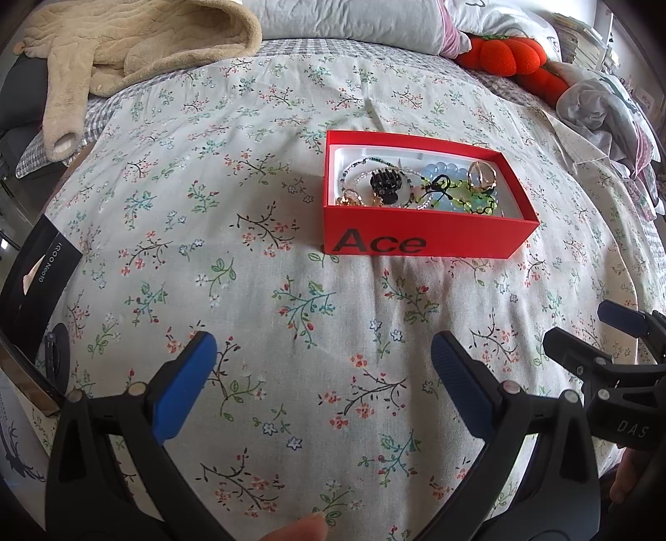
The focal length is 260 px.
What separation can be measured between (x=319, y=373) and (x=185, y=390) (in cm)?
9.9

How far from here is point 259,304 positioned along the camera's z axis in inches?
7.21

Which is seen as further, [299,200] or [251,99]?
[251,99]

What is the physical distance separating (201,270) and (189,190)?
10.1cm

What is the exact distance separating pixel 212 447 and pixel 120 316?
12.9 cm

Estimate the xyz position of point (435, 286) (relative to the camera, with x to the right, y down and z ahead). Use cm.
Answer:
(8.8, 1.9, 18.5)

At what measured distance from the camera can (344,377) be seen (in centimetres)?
15.5

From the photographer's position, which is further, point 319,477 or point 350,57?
point 350,57

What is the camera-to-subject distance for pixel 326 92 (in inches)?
13.72

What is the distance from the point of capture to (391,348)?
0.559ft

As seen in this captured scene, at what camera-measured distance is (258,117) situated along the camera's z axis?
322mm

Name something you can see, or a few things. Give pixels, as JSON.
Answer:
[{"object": "beige fleece garment", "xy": [125, 45]}, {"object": "black box", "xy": [37, 269]}]

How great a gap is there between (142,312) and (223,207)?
0.118 metres

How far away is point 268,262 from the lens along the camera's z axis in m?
0.197

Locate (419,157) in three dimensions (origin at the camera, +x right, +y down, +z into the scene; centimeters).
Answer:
(8.9, -9.6, 20.9)

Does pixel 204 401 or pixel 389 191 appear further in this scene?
pixel 389 191

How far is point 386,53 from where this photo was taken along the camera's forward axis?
44.2cm

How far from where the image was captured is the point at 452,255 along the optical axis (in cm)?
19.8
